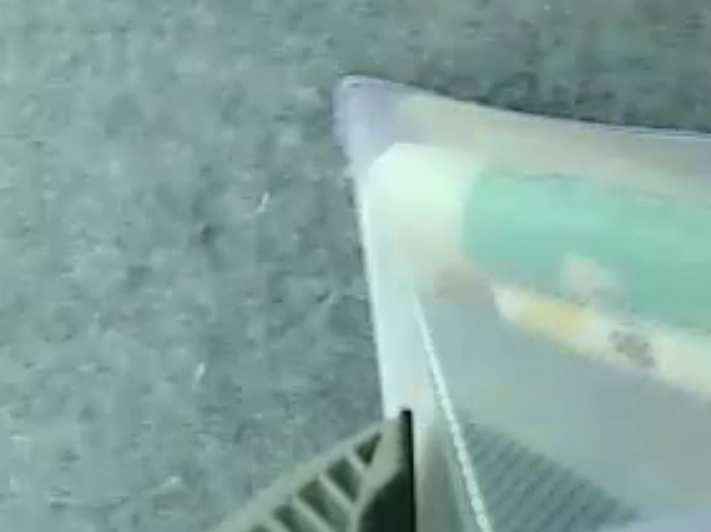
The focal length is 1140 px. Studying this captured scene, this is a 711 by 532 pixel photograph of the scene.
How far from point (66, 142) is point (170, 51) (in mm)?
31

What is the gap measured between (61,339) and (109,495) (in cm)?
3.8

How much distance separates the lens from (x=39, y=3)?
0.27 m

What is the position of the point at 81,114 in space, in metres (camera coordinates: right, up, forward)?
(-0.062, 0.034, 0.271)

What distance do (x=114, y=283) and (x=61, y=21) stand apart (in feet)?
0.20

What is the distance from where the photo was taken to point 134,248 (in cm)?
27.2

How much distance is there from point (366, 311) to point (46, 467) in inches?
3.17

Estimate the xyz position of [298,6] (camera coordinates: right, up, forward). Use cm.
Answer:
(-1.3, 6.2, 27.5)

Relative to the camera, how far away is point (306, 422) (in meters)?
0.28

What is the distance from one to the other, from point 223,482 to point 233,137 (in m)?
0.08

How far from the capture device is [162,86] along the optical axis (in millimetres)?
272

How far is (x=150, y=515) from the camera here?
27.4 centimetres

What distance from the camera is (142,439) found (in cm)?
27.3

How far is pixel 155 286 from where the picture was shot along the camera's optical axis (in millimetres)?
273

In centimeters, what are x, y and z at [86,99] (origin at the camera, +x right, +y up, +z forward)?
(-6.0, 3.8, 27.1)

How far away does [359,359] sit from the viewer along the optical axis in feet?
0.91

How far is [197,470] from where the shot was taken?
27.5 cm
